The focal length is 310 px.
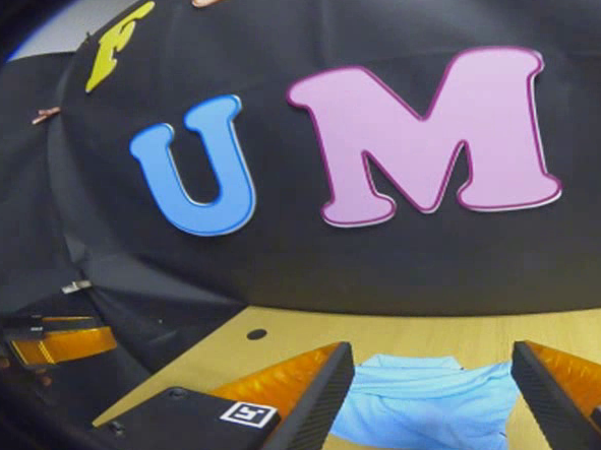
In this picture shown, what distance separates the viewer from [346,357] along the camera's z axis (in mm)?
138

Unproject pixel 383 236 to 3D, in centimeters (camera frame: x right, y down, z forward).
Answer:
(13.7, 2.1, 49.1)

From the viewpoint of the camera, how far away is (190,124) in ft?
1.645

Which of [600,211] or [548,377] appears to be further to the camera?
[600,211]

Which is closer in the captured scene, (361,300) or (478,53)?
(478,53)

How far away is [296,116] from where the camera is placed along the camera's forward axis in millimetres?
430

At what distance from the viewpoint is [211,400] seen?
0.083 meters

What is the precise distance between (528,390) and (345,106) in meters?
0.403

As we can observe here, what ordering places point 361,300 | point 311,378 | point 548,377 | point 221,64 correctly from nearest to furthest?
point 548,377
point 311,378
point 221,64
point 361,300

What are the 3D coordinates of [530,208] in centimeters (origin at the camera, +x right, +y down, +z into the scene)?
(32.4, -3.1, 35.1)

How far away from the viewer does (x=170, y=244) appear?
72.1 cm

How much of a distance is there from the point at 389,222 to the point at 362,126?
17.8 centimetres

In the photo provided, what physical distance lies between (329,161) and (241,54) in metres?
0.264

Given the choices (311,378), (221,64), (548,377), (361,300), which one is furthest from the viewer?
(361,300)

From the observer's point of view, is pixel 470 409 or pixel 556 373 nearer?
pixel 556 373

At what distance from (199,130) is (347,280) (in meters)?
0.433

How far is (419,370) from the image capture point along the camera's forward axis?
463mm

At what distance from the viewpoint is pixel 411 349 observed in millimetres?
537

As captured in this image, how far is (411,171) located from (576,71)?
28.7 centimetres

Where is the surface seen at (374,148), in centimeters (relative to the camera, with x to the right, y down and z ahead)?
(9.7, -12.0, 40.7)

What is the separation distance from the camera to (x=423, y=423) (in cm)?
34.0

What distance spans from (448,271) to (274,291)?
39.3 cm

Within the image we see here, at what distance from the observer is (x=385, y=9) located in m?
0.289
